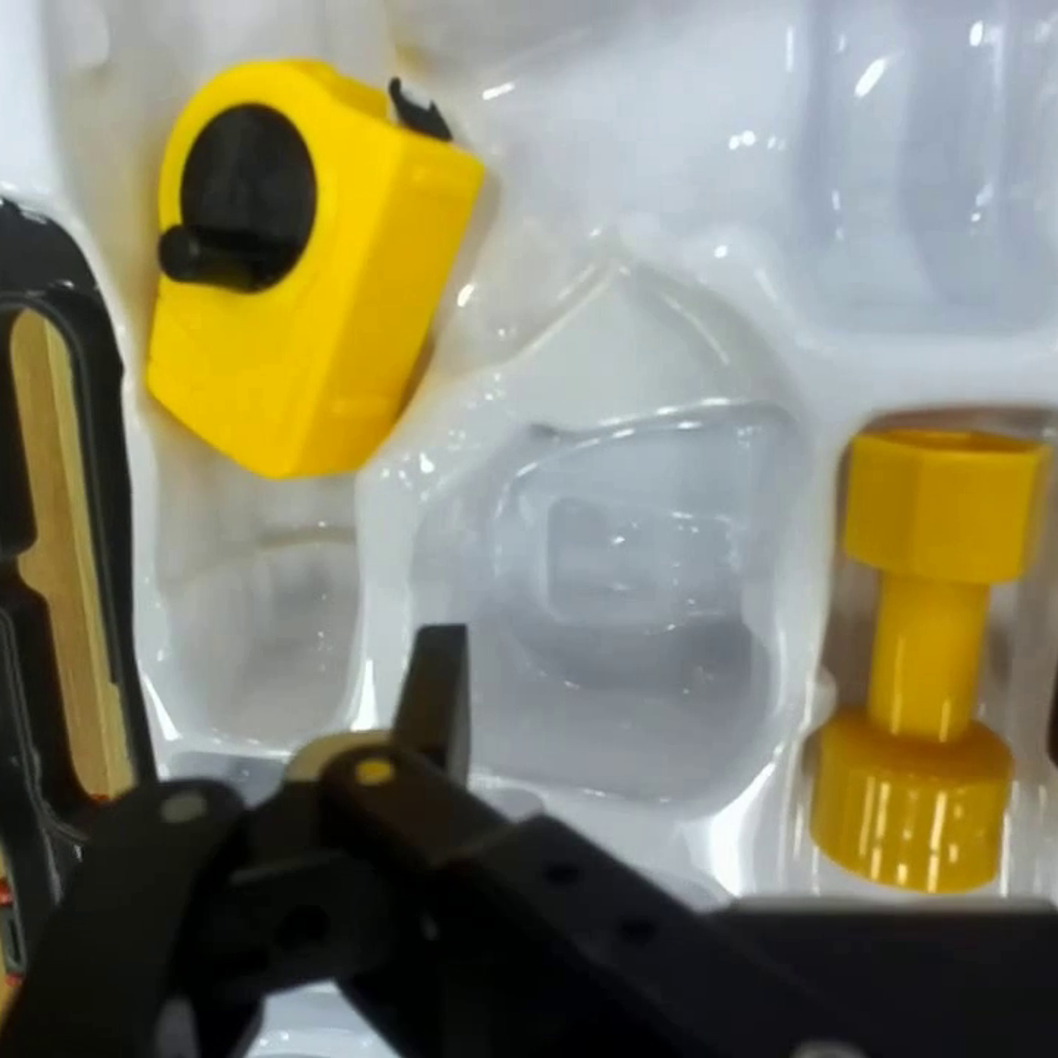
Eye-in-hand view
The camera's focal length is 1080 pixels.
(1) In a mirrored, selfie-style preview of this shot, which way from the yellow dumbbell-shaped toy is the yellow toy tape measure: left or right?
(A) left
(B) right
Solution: (B)
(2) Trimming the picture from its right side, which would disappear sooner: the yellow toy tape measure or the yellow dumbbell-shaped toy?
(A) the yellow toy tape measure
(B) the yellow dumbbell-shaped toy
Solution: (B)
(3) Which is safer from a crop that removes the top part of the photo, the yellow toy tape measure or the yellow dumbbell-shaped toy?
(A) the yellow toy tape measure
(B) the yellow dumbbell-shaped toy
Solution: (B)
